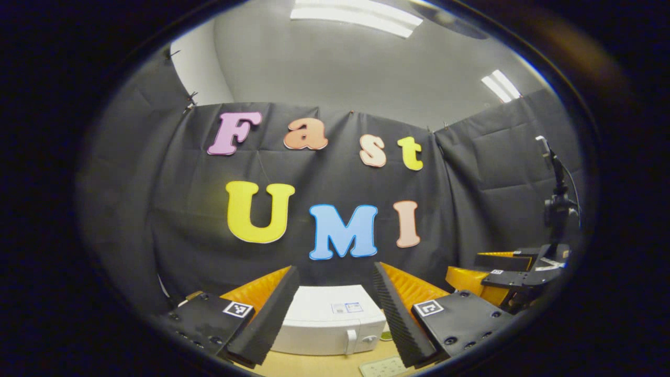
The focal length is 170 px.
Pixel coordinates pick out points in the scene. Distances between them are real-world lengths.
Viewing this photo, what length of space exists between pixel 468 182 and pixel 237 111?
1639 mm

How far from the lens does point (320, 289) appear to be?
0.556 m

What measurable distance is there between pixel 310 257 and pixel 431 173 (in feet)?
3.401

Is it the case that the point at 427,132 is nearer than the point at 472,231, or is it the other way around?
the point at 472,231

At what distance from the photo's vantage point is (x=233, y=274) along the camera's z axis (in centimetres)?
60.2

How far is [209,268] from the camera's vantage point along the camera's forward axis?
56.1 centimetres

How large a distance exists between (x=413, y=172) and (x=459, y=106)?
206.1 centimetres

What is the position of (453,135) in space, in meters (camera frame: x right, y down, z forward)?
(0.958, -0.532, 1.047)

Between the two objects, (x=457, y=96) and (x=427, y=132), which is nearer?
(x=427, y=132)

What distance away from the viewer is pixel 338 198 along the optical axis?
0.874 meters

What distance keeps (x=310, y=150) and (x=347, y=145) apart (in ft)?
0.768

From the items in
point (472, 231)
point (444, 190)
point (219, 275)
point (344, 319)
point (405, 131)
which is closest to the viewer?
point (344, 319)

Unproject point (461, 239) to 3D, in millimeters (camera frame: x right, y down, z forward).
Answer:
(797, 335, 804)

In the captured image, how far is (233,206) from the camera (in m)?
0.708

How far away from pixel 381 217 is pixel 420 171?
1.672 ft

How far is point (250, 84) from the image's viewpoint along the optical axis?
1773 mm

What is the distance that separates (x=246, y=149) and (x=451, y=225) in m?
1.379

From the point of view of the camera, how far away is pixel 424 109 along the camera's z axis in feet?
6.812

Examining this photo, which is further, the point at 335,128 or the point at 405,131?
the point at 405,131

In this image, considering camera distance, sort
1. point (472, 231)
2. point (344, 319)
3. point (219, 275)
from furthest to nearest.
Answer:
1. point (472, 231)
2. point (219, 275)
3. point (344, 319)

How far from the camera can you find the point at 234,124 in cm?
81.8

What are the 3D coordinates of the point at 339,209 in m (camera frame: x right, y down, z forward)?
(0.018, 0.097, 0.859)

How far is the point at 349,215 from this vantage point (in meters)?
0.864
